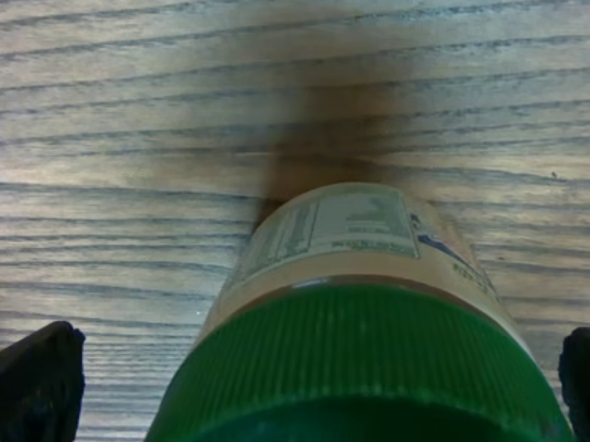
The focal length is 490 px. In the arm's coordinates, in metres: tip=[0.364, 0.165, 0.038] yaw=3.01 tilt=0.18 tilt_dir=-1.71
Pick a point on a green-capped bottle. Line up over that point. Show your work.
Green-capped bottle: pixel (356, 339)
Where the gripper would land: (335, 257)
Offset right in the image ~ 0.003 m
Offset up in the image ~ 0.021 m (as if seen from straight overhead; perspective puts the point's pixel below the landing spot)
Image right, in the arm's axes = (cos(yaw), sin(yaw)) = (cos(3.01), sin(3.01)) = (-0.991, 0.131)
Image up, in the arm's axes = (-sin(yaw), cos(yaw)) = (-0.131, -0.991)
Move = offset right * image right + offset up * image up = 0.003 * (-0.991, 0.131) + 0.021 * (-0.131, -0.991) = (-0.006, -0.020) m
Target = tip + move = (0.364, 0.165) + (-0.006, -0.020) = (0.358, 0.145) m
Length of the move = sqrt((-0.006)**2 + (-0.020)**2) = 0.021 m
Already lined up (within 0.02 m)? 0.021 >= 0.02, so no
